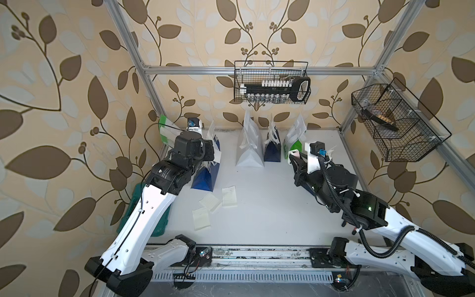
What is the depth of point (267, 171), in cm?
101.7
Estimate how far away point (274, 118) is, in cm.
120.6
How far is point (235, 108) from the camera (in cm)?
114.2
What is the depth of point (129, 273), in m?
0.380
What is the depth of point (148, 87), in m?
0.998
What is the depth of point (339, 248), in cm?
64.9
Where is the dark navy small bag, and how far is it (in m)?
(274, 135), 0.979 m
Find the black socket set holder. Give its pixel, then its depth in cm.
(297, 89), 85.1 cm
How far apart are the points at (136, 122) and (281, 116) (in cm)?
83.3
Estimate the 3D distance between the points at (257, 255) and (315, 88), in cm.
90.0
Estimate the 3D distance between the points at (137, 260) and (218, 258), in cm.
44.6
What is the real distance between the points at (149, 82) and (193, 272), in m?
0.946
